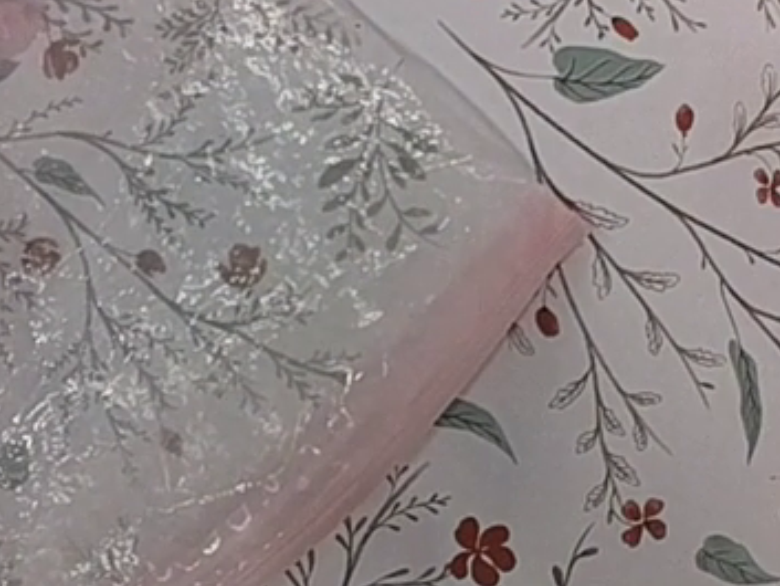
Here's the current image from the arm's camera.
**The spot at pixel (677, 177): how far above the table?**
Roughly 0.0 centimeters

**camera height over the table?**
Roughly 19.3 centimeters

